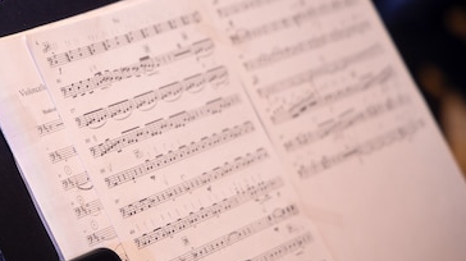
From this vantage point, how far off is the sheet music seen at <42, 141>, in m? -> 1.08 m
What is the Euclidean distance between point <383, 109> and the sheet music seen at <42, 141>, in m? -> 0.40 m
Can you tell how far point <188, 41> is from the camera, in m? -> 1.18 m
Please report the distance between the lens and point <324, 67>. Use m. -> 1.27 m
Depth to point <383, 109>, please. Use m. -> 1.28 m
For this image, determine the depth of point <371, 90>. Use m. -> 1.28 m
